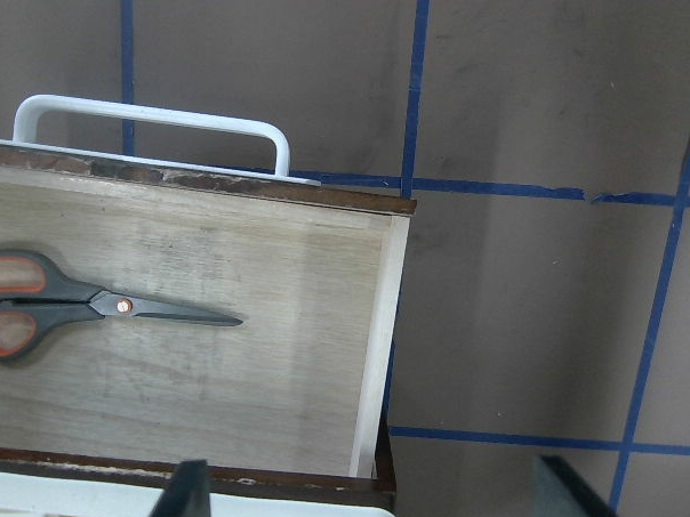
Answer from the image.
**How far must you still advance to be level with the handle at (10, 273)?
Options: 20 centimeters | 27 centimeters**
20 centimeters

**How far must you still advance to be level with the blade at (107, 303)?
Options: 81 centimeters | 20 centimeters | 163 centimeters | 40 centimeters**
20 centimeters

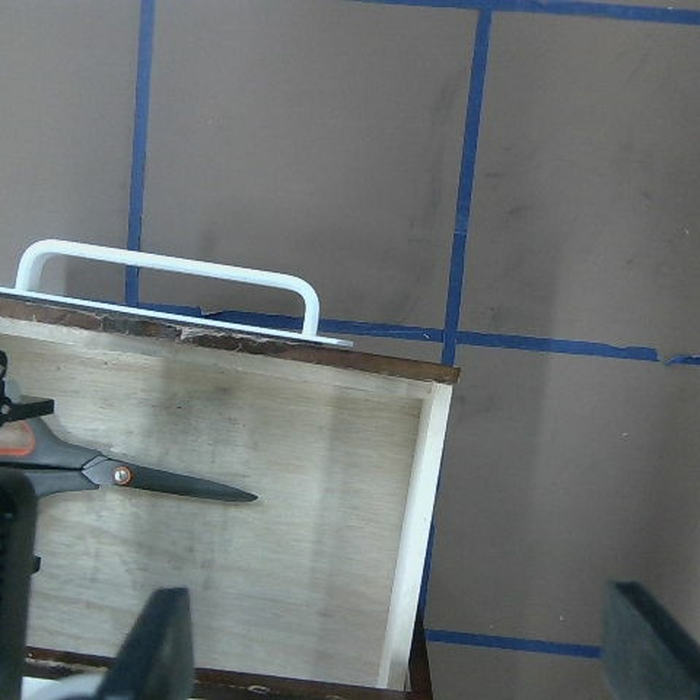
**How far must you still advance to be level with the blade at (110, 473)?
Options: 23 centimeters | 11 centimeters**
23 centimeters

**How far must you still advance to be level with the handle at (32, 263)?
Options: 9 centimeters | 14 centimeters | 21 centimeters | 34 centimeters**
21 centimeters

